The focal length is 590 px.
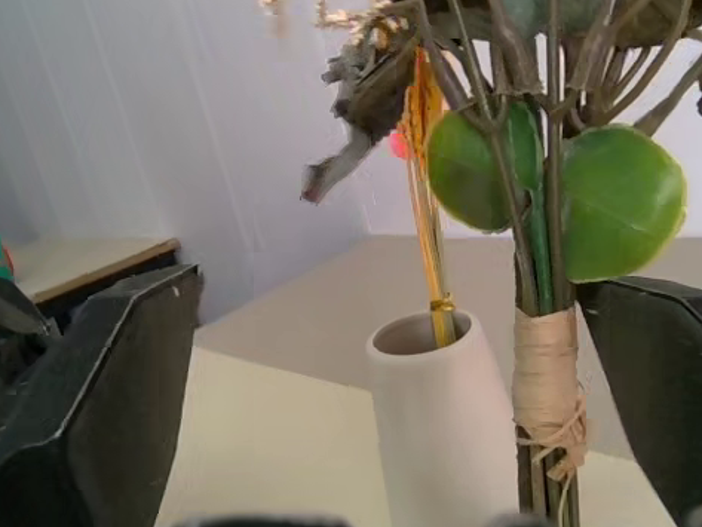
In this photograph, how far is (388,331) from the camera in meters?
0.296

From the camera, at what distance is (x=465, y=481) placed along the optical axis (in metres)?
0.267

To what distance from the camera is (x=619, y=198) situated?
0.332 ft

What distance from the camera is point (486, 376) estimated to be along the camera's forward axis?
265 millimetres

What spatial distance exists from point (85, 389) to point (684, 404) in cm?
7.3

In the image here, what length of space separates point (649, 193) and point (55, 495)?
9.7 centimetres

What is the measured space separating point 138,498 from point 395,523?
25.5cm

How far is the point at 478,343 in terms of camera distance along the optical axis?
26.5cm

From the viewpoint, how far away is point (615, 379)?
0.315ft

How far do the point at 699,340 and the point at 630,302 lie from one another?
17 mm

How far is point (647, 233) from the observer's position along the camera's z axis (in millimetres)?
101

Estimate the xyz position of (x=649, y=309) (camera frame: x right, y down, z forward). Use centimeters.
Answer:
(4.3, 0.7, 8.5)

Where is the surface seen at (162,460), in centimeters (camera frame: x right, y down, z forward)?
(-2.6, 2.7, 8.2)

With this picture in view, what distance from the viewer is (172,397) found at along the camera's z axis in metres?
0.088

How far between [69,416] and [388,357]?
0.696ft

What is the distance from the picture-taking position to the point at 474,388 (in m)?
0.261

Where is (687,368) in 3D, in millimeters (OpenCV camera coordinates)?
(43, 13, 76)
